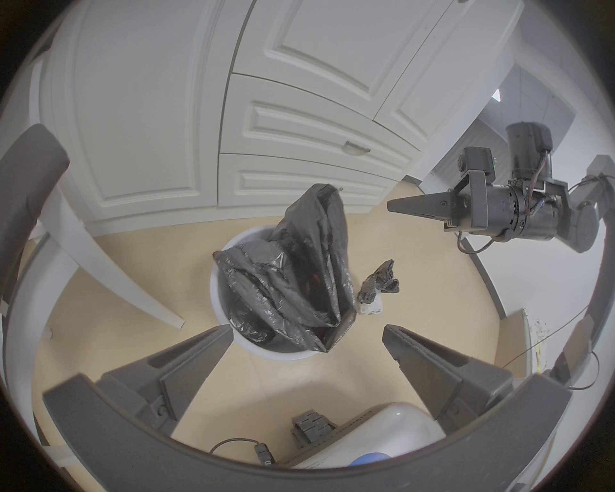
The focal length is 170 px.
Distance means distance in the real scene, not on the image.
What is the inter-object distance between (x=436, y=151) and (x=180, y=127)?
2.432 m

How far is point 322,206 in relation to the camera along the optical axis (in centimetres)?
21.2

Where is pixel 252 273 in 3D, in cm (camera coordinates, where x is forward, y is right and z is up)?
(18.2, -6.2, -3.0)

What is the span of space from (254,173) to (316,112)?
0.755 ft

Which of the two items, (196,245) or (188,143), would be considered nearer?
(188,143)

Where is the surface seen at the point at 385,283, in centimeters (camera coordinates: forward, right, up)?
(48.2, 24.5, -11.6)

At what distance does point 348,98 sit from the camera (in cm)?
32.2

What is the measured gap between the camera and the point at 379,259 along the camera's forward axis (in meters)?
0.749

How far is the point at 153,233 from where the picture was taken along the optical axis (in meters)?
0.411

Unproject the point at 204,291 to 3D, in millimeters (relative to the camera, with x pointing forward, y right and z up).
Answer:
(402, -280, -123)

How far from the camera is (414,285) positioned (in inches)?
29.76

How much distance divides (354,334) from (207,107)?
713mm

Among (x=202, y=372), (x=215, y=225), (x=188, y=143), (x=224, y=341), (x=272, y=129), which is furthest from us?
(x=215, y=225)

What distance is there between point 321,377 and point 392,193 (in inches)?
57.40

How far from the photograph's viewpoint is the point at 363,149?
47.7 centimetres

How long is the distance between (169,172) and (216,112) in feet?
0.603

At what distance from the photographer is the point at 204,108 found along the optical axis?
234 mm

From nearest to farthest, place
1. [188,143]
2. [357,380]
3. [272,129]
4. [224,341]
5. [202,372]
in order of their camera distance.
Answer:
[202,372] < [224,341] < [188,143] < [272,129] < [357,380]

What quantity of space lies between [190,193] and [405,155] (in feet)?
2.607

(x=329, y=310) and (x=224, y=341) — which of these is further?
(x=329, y=310)

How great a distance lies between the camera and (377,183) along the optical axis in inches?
27.33

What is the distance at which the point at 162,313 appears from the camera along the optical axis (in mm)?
226

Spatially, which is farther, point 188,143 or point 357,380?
point 357,380
